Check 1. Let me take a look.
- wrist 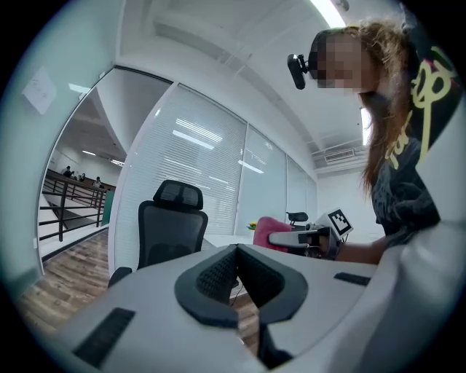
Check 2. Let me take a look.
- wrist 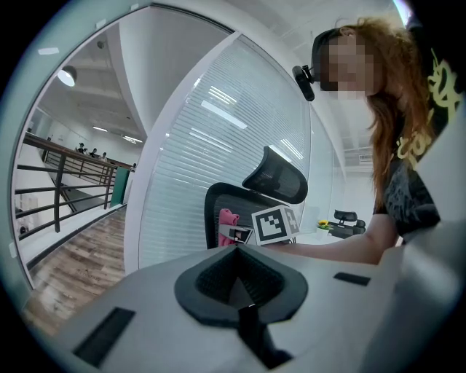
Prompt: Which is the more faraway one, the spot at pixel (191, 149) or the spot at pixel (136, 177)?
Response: spot at pixel (191, 149)

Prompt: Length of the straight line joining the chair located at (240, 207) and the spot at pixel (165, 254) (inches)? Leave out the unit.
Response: 13.5

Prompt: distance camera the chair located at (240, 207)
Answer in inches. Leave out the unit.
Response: 16.3

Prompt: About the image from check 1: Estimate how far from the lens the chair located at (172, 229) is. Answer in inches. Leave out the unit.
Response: 27.8

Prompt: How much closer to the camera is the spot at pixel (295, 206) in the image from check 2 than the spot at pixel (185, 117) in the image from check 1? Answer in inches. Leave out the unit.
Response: 7.1

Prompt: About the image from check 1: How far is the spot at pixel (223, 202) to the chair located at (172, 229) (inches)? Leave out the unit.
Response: 21.9

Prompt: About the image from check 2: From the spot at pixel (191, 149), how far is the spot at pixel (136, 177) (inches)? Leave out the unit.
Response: 8.5

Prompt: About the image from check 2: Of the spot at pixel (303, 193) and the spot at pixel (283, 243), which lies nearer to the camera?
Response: spot at pixel (283, 243)

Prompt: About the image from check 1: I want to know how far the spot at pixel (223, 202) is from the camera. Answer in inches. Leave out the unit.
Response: 44.2

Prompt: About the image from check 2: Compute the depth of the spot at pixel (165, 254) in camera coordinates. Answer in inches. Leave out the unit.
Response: 13.3

